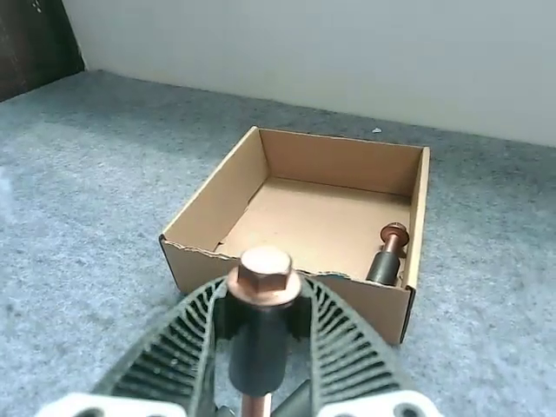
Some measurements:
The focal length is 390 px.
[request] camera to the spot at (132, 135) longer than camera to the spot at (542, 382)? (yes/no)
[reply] Yes.
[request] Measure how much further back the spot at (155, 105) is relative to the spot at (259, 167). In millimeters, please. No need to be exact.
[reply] 190
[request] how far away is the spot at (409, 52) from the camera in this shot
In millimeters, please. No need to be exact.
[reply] 410
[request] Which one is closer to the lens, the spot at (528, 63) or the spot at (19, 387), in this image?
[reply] spot at (19, 387)
